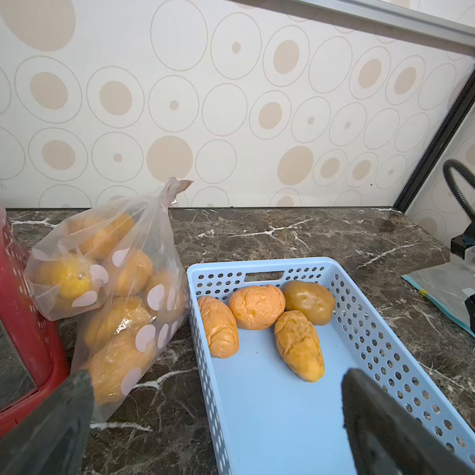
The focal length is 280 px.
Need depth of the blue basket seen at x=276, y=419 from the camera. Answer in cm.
33.0 cm

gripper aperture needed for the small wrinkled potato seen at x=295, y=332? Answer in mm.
55 mm

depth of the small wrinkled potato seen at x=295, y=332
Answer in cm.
37.4 cm

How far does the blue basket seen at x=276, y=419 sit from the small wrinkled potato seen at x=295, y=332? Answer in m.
0.099 m

